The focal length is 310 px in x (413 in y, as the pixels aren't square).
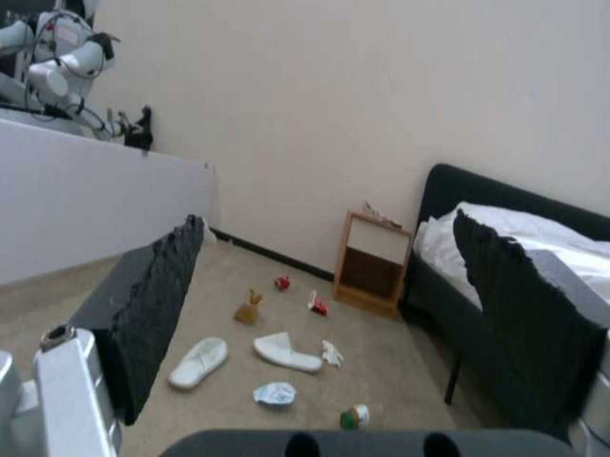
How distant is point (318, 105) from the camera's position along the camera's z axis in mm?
2280

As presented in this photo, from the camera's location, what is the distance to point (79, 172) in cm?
120.1

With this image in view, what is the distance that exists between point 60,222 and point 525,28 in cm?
274.4

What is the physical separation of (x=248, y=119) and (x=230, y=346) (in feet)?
5.08

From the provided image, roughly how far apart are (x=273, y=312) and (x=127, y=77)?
198.9cm

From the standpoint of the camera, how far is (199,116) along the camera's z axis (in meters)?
2.41

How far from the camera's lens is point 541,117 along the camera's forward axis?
210.9 centimetres

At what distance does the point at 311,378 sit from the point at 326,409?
138 mm

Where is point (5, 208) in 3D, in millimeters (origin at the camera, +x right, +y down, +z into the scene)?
(-949, -52, 969)

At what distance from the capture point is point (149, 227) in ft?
5.61

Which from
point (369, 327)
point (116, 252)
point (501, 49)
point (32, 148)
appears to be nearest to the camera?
point (32, 148)

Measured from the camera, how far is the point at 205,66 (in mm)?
2366

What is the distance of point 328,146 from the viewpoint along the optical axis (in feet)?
7.53

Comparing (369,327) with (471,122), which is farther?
(471,122)

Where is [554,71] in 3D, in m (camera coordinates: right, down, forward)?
(1.668, -0.803, 2.065)

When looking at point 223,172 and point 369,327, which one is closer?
point 369,327

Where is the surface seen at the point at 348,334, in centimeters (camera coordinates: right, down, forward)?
(21.6, 40.2, 158.2)

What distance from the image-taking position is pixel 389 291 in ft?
6.72

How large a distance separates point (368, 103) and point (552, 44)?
122.4cm

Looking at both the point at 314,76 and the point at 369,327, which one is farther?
the point at 314,76

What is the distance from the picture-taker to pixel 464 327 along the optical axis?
50.31 inches

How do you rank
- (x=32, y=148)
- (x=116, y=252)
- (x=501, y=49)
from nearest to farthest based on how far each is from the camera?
(x=32, y=148) < (x=116, y=252) < (x=501, y=49)

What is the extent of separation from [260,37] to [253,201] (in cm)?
91.8
